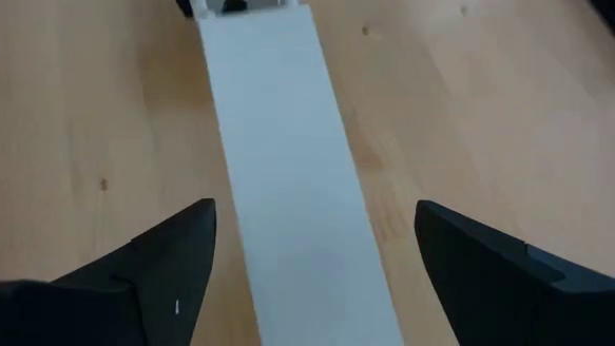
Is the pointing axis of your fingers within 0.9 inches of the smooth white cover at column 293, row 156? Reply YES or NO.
YES
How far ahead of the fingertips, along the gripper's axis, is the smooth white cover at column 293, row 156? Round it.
Along where the gripper points, the separation between its tips and the smooth white cover at column 293, row 156 is 3 centimeters.
